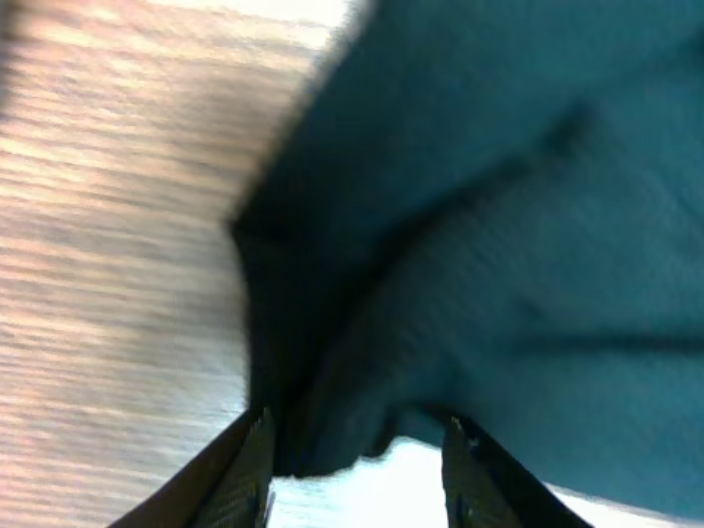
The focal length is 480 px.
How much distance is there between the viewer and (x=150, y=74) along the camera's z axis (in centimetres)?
10.6

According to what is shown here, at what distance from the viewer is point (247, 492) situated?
3.10 inches

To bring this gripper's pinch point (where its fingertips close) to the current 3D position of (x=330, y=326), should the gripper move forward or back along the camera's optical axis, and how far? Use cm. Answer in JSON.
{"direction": "forward", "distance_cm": 2.2}

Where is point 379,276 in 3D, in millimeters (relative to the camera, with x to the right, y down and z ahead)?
(7, 3, 115)

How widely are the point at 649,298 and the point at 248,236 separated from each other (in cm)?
9.9

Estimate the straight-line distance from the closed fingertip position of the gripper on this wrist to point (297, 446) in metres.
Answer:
0.030

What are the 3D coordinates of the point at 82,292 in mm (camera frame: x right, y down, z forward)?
(-65, 7, 115)

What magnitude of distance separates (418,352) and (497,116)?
0.193 feet

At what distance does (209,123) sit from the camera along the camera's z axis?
0.108 metres

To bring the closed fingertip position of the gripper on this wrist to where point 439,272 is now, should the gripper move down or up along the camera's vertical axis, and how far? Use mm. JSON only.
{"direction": "up", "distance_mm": 32}

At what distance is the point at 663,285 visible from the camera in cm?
11.5

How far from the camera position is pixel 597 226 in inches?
4.42

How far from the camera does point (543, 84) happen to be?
0.352ft

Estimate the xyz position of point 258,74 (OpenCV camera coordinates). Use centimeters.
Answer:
(-2.1, -4.2, 10.6)

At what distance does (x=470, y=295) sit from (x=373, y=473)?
52 millimetres

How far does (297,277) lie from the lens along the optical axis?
115 mm

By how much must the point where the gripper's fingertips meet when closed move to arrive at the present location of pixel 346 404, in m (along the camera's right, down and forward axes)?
(-0.002, 0.000, 0.021)

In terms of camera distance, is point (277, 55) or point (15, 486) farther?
point (15, 486)

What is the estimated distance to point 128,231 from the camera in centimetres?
11.2

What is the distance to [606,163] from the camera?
0.110m

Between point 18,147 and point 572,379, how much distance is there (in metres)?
0.144

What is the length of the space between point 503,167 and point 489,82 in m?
0.020

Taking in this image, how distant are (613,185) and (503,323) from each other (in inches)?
1.64
